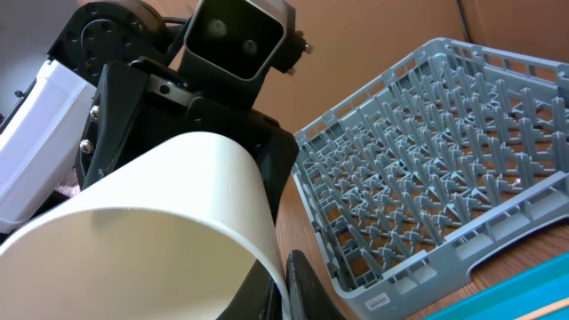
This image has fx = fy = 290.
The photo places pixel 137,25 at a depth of twenty centimetres.
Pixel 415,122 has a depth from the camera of sixty-six centimetres.
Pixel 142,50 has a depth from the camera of twenty-one centimetres.
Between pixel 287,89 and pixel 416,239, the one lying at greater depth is pixel 287,89.
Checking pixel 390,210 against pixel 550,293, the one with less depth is pixel 550,293.
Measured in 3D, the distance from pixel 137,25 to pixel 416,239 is forty-nine centimetres.
